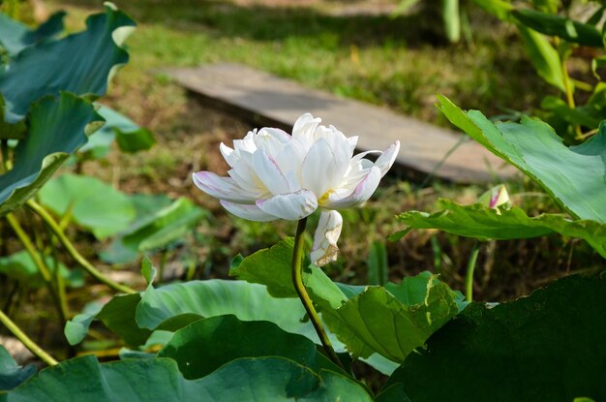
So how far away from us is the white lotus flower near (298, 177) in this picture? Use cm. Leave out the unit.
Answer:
123.9
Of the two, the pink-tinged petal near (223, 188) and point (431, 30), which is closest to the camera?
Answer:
pink-tinged petal near (223, 188)
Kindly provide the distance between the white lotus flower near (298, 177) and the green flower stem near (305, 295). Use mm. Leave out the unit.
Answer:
106
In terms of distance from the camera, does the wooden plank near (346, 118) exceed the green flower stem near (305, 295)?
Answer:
Yep
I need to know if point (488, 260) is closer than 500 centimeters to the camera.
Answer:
Yep
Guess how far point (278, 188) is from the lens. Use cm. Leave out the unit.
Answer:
121.3
